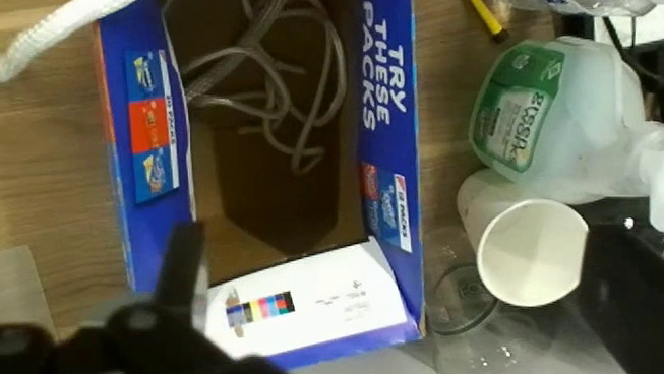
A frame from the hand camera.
In this image, the depth of the point at [184, 178] is roughly 45.6 centimetres.
In camera coordinates, the point at [295, 260] has a depth of 48.1 centimetres.
Measured in 3D, the distance from the point at [402, 196] to the point at [184, 178] is 13.3 centimetres.
Looking through the camera, the point at [402, 196] is about 43.9 centimetres away.
The Euclidean distance from the point at [449, 289] to the point at [295, 260] measures 22.9 centimetres.
The camera sees the point at [449, 289] at a depth of 66.8 centimetres.
The depth of the point at [488, 344] is 67.3 centimetres.
